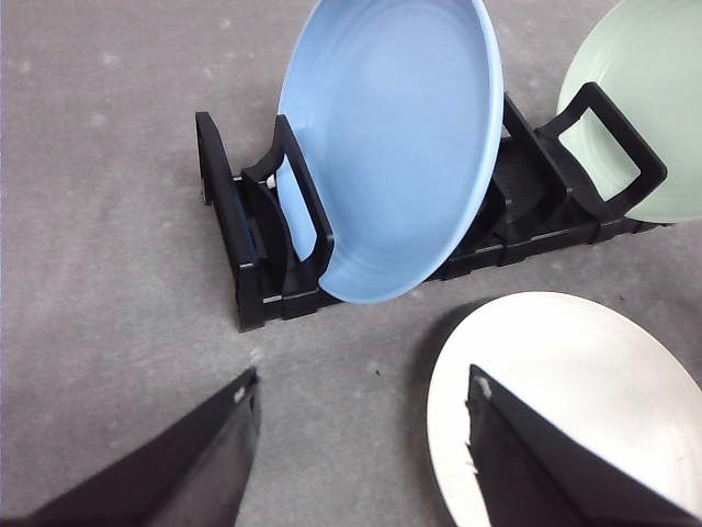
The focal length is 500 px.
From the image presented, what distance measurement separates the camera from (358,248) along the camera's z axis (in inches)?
13.30

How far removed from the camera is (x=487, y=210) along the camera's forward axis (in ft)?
1.165

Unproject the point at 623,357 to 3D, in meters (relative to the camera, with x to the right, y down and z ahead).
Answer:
(0.188, 0.069, 0.365)

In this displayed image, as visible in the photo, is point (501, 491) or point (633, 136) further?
point (633, 136)

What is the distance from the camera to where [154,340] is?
1.039 ft

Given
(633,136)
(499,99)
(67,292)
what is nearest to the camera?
(499,99)

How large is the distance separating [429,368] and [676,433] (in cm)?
18.0

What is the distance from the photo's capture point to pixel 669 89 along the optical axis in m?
0.418

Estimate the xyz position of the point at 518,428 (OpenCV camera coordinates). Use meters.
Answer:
(0.029, 0.031, 0.094)

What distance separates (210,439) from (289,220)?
285mm

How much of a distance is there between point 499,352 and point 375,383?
93mm

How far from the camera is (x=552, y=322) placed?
1.205 ft

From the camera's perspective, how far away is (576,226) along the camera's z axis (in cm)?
41.1

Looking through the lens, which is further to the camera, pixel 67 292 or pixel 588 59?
pixel 588 59

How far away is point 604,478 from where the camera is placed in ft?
0.259

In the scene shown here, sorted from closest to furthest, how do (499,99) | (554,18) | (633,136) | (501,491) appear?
(501,491) < (499,99) < (633,136) < (554,18)

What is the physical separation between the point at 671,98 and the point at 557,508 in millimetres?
445

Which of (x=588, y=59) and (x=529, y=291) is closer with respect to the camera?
(x=529, y=291)

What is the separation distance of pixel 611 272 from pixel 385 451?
25.3 cm

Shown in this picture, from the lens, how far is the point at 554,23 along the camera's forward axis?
621 millimetres

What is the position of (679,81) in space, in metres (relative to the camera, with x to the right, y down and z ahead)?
(0.259, -0.149, 0.412)

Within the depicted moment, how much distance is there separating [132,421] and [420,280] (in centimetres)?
18.5

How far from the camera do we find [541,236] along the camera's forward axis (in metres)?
0.398
